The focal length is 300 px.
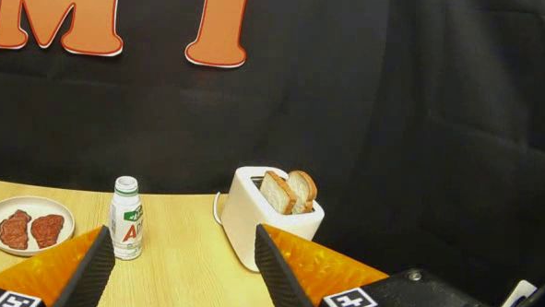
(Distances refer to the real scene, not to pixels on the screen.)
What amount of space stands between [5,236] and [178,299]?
380mm

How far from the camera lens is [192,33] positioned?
69.5cm

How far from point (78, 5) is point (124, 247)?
2.144 ft

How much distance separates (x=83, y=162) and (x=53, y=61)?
1.150 feet

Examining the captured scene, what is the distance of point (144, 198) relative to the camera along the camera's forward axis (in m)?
0.733

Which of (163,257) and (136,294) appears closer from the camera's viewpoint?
(136,294)

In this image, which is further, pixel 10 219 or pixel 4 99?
pixel 4 99

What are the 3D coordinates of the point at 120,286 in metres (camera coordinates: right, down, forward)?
(-0.244, 0.290, 0.441)

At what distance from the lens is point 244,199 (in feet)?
1.903

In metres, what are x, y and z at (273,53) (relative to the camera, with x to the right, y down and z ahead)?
(0.013, -0.322, 0.820)

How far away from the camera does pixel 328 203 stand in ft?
3.599

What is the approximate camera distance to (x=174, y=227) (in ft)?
2.153

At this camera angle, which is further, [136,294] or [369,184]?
[369,184]

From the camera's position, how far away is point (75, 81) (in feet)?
2.036

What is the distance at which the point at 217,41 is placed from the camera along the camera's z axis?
2.381ft

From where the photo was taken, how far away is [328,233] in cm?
112.4

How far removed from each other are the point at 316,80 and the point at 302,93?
2.64 inches

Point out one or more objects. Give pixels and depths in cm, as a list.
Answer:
- toaster [267, 214]: 49.8 cm
